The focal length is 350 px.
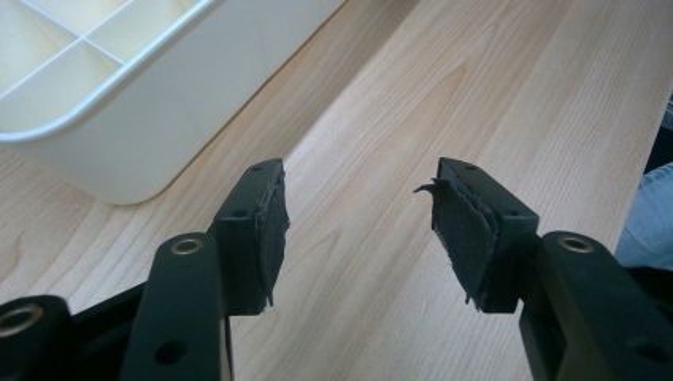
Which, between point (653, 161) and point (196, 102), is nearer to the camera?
point (196, 102)

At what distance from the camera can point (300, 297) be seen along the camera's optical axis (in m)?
0.167

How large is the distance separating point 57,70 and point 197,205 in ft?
0.302

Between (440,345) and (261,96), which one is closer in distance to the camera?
(440,345)

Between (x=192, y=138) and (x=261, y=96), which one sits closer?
(x=192, y=138)

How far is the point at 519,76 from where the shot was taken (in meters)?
0.226

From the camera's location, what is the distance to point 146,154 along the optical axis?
15.9 centimetres

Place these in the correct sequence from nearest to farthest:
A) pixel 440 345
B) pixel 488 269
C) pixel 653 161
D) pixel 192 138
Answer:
pixel 488 269 → pixel 440 345 → pixel 192 138 → pixel 653 161

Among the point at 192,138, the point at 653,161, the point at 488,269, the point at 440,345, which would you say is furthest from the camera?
the point at 653,161

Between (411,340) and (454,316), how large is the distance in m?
0.024

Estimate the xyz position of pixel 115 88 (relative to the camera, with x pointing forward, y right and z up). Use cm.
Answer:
(12.3, -8.0, 3.7)

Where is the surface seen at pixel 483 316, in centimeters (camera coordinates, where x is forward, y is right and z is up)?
(16.5, 7.0, -6.1)

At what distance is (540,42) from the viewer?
0.789 feet

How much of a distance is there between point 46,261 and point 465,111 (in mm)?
245

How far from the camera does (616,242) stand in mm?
182

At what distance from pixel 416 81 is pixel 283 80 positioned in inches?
3.39

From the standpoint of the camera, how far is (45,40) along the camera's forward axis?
0.193 metres

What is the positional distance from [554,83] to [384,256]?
166 mm

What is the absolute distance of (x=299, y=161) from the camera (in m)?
0.197

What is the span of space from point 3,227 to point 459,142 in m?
0.252

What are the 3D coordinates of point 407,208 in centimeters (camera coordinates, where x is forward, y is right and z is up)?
(18.7, 3.8, -1.0)

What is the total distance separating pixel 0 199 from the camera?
0.184 meters

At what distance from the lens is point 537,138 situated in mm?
207
